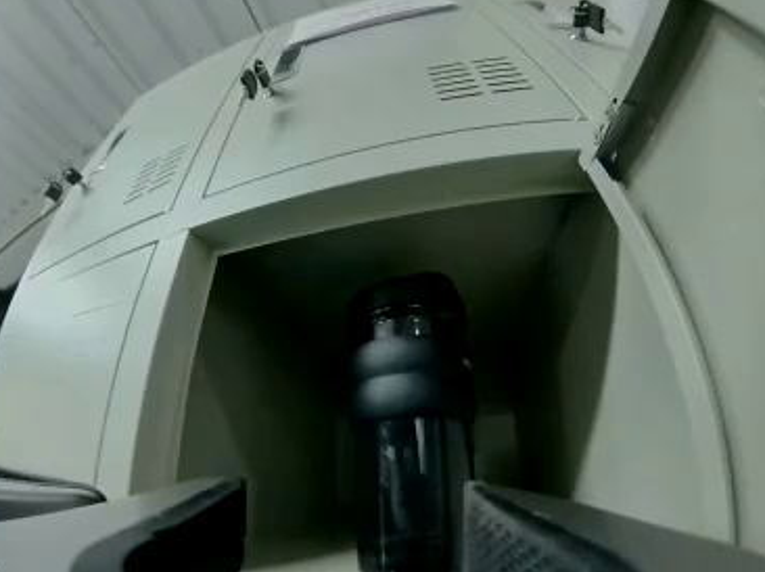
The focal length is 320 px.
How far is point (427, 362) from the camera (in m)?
0.19
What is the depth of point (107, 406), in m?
0.16
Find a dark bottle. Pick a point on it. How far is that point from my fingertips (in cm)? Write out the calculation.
Where the fingertips would meet: at (325, 472), depth ≈ 10.7 cm
Dark bottle: at (408, 437), depth ≈ 17.7 cm
Forward = object depth − fingertip depth = 17.7 − 10.7 = 7.0 cm
Right of the fingertips ≈ 4.4 cm
Down from the fingertips ≈ 1.3 cm
Straight-line distance = √(forward² + right² + down²) = √(7.0² + 4.4² + 1.3²) = 8.4 cm
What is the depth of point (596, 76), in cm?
16.3
